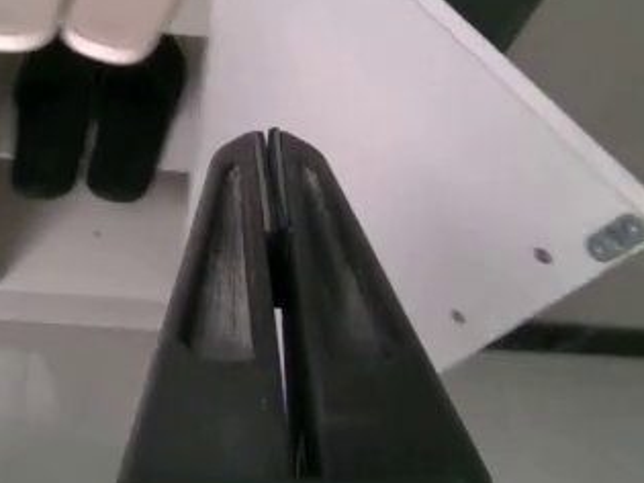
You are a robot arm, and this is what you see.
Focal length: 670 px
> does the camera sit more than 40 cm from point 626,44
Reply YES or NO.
YES
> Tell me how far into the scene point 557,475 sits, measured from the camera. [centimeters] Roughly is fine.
113
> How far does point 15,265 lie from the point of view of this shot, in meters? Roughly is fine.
0.91
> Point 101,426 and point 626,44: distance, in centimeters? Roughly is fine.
86
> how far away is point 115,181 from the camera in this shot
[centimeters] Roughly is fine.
74
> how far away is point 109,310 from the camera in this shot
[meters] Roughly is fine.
1.03
